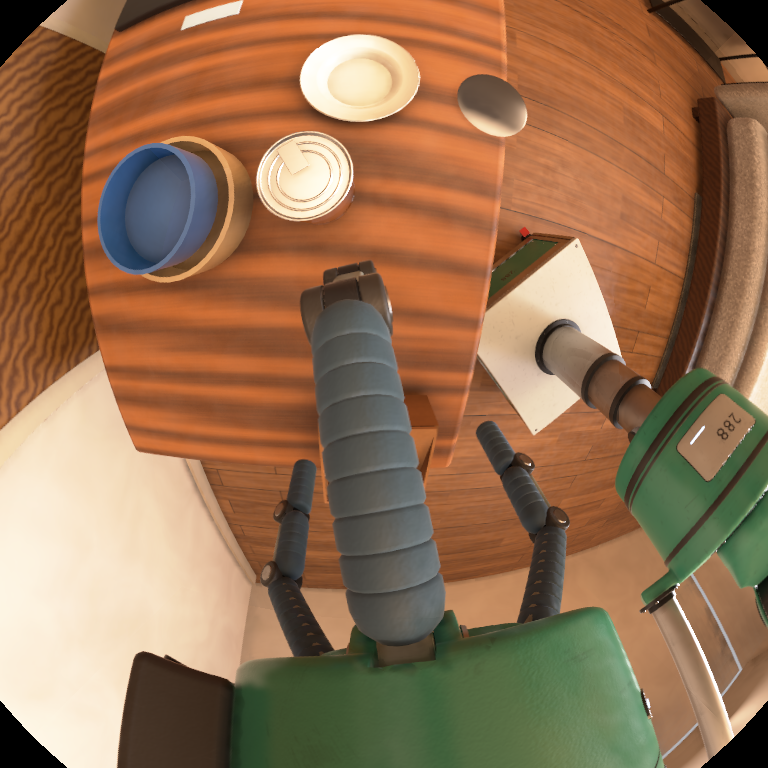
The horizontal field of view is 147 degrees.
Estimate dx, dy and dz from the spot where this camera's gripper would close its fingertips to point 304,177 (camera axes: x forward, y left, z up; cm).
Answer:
(-1.0, 5.5, 15.3)

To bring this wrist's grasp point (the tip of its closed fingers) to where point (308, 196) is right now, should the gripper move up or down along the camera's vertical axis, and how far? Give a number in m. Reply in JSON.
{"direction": "up", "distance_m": 0.140}

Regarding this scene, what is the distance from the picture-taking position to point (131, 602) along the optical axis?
0.626m

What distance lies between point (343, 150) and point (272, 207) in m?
0.063

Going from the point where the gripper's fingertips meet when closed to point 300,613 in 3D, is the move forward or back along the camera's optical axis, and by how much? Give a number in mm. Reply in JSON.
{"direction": "back", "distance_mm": 80}

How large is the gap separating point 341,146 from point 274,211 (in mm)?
64

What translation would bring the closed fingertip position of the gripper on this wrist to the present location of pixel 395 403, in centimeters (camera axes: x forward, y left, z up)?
(-12.7, -0.1, 0.9)

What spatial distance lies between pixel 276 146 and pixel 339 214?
0.092 meters

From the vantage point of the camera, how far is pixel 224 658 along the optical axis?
3.813ft

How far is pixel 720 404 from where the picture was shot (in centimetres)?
26.1

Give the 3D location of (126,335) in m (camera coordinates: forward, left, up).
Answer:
(0.281, 0.330, 0.062)

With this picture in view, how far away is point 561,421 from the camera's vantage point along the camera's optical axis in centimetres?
144.1

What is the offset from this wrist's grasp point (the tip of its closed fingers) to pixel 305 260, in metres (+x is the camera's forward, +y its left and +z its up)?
(0.096, 0.078, 0.134)

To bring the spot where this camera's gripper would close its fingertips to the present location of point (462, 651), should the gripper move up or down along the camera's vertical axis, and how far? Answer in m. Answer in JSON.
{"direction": "down", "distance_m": 0.025}

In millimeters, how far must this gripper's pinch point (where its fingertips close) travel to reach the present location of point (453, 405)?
212

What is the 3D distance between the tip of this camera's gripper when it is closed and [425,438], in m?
0.143

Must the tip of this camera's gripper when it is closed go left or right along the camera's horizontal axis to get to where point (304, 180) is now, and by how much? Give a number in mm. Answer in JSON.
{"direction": "left", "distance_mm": 55}

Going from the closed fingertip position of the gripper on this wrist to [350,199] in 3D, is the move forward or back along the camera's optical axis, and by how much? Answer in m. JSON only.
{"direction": "forward", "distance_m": 0.049}

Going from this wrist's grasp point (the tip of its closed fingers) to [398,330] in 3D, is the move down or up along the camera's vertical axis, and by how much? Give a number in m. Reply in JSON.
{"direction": "up", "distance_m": 0.069}

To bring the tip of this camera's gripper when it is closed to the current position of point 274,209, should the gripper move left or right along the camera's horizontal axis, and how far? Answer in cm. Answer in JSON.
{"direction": "left", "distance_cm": 7.6}
